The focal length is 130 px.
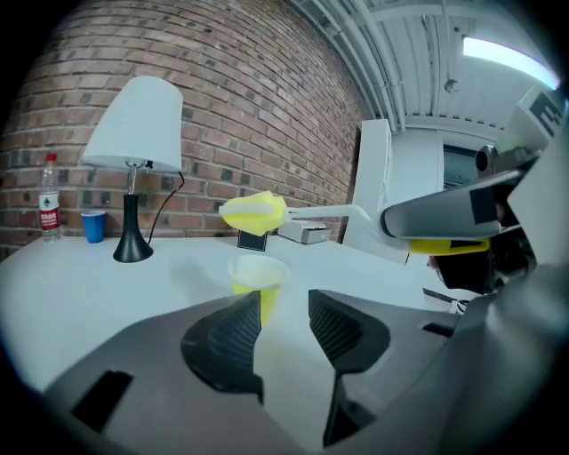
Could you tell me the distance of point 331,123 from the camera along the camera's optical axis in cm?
81.6

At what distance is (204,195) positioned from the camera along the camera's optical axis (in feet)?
1.36

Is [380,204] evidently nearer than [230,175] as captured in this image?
No

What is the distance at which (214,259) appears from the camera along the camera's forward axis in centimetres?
29.9

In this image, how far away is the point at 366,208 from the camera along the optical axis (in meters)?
1.09

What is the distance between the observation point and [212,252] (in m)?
0.33

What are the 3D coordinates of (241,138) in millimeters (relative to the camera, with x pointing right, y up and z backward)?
(-167, 333, -449)

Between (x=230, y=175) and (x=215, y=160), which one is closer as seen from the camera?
(x=215, y=160)

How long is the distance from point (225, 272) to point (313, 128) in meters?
0.87

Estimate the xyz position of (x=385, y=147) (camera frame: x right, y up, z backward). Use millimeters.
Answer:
(897, 695, -946)

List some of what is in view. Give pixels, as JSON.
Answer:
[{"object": "blue cup", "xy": [92, 227]}]

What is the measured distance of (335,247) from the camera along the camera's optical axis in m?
0.62

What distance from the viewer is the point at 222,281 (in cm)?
22.9

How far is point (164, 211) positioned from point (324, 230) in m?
0.66

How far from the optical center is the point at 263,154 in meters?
0.53

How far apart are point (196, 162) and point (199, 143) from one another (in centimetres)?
6.4

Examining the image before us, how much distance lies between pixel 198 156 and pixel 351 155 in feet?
4.24
